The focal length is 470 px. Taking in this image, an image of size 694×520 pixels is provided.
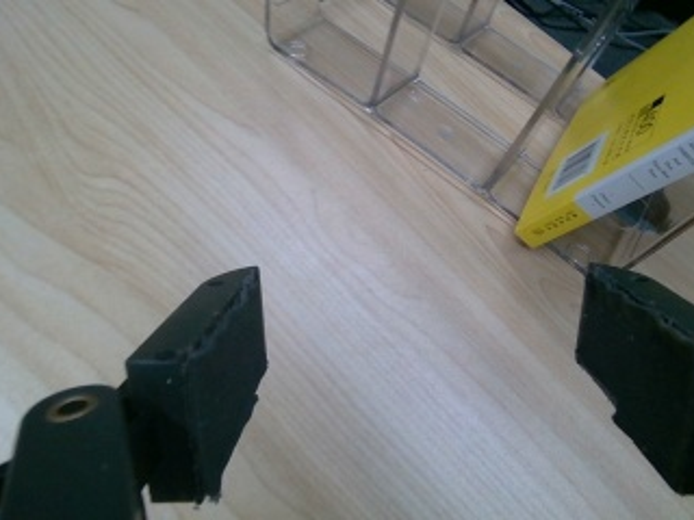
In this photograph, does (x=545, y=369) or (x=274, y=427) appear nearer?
(x=274, y=427)

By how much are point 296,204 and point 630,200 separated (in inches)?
5.83

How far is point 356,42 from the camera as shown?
301 millimetres

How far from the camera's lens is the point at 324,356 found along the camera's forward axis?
7.76 inches

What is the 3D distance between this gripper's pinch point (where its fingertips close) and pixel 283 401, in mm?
98

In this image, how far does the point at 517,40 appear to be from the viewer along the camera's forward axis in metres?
0.33

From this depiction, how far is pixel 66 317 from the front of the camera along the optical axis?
0.19 m

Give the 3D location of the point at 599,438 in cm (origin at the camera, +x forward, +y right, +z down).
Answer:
(19.6, 11.0, 7.8)

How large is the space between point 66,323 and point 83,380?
24 millimetres

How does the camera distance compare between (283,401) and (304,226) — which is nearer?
(283,401)

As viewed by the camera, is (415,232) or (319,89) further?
(319,89)

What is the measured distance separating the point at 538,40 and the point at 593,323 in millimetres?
317

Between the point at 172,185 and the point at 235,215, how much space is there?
0.109ft

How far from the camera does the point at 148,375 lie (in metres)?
0.07

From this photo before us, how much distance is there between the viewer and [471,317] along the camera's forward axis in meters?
0.22

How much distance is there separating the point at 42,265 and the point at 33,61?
122mm

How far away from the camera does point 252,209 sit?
22.7 cm

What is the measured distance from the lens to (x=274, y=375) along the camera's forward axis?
7.49 inches

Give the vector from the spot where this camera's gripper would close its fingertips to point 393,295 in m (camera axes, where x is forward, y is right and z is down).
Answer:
(0.105, 0.004, 0.010)

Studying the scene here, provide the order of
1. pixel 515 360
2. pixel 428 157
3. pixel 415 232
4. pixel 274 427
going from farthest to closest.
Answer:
pixel 428 157 > pixel 415 232 > pixel 515 360 > pixel 274 427

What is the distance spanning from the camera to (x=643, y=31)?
5.414 ft

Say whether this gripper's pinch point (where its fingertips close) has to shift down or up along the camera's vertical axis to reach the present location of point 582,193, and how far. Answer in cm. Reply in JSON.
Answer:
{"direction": "up", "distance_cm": 3.5}

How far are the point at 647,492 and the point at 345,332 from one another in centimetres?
14.4

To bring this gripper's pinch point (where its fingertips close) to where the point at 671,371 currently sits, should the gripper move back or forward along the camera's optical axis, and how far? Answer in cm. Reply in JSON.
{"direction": "back", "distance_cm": 4.3}

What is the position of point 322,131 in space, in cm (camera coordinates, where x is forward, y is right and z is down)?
(25.9, -1.3, -7.0)

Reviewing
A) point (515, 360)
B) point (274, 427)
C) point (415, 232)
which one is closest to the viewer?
point (274, 427)

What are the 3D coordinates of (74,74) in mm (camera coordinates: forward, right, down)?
(251, -139, -95)
